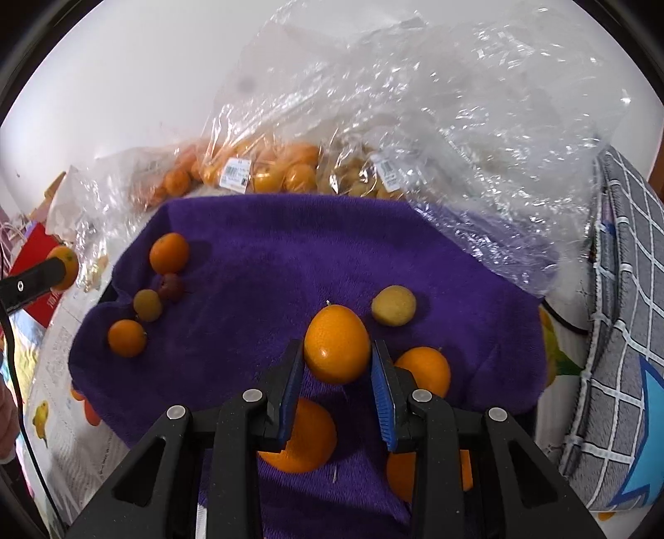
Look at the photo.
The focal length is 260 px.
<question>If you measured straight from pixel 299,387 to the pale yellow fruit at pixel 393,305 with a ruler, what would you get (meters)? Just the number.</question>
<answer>0.070</answer>
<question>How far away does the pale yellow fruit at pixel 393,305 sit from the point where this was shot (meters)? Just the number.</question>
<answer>0.140</answer>
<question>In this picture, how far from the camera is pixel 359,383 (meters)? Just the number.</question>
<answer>0.131</answer>
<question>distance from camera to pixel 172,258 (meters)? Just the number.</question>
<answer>0.187</answer>
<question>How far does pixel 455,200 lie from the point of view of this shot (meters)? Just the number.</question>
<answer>0.153</answer>
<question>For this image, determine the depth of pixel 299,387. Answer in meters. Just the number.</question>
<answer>0.098</answer>
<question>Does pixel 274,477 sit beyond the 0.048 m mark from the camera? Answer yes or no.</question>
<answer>Yes.</answer>
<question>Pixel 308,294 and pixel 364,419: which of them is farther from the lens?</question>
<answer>pixel 308,294</answer>
